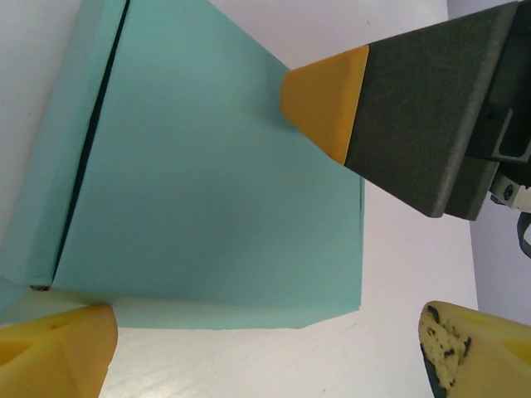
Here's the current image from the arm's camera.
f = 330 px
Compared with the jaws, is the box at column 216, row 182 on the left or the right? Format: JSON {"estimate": "left"}
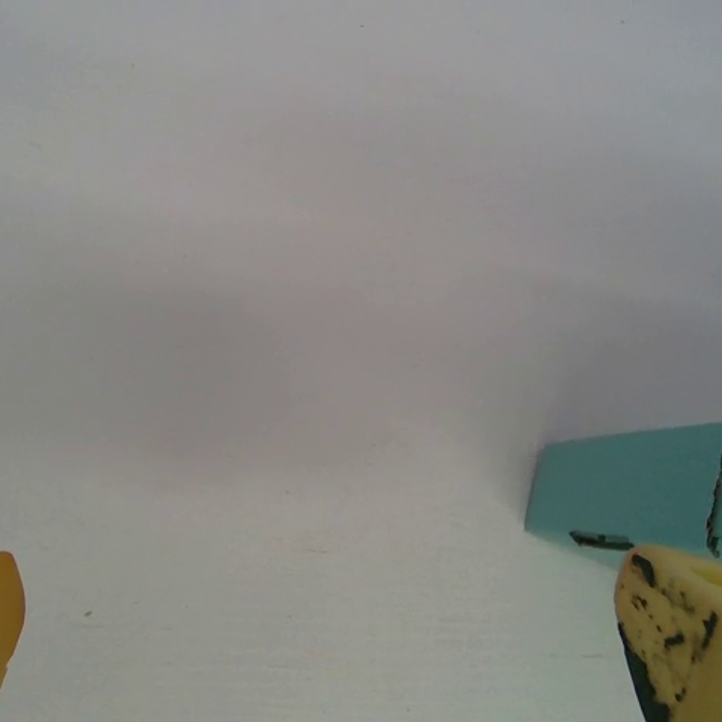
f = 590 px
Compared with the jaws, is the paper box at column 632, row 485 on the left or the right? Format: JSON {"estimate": "right"}
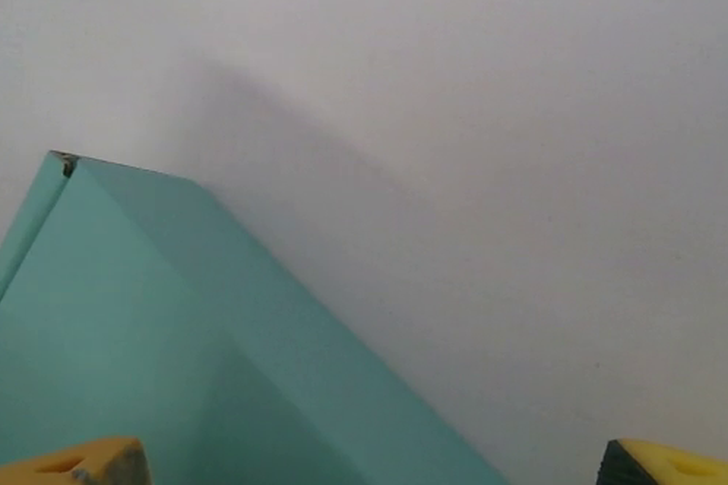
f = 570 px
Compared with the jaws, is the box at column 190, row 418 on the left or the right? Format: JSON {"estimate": "left"}
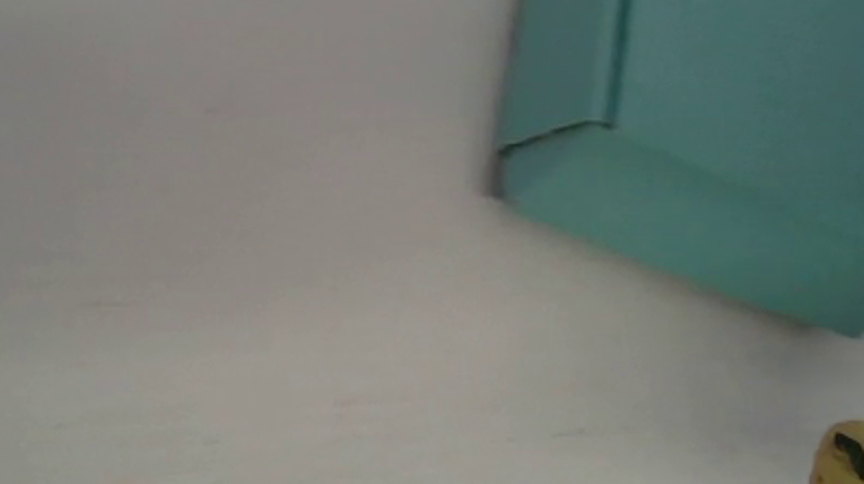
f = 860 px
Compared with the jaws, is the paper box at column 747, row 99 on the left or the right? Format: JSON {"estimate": "right"}
